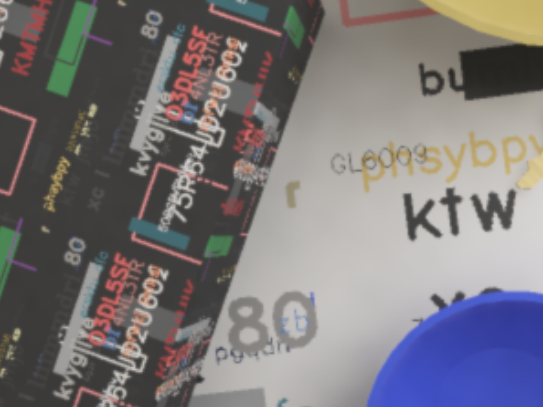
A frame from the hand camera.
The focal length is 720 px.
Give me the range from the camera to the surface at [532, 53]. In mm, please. 260 millimetres
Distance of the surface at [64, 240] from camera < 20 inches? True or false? true
